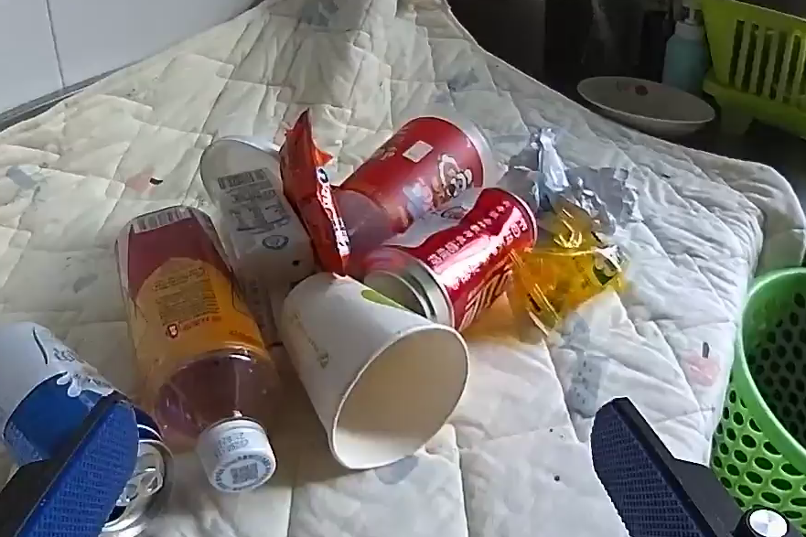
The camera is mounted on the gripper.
Q1. Estimate depth: the red can at <449, 266>. [cm] Return JSON.
A1. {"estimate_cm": 28.8}

Q2. How far back from the lens is the blue-and-white can at <27, 386>, in cm? Return JSON.
A2. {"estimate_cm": 20.7}

Q3. Would you mind estimating how wide the white paper cup at <393, 370> is, in cm? Return JSON.
A3. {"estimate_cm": 6.7}

Q4. What is the distance between the camera and the white paper cup at <393, 370>, in cm? Return JSON.
A4. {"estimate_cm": 24.9}

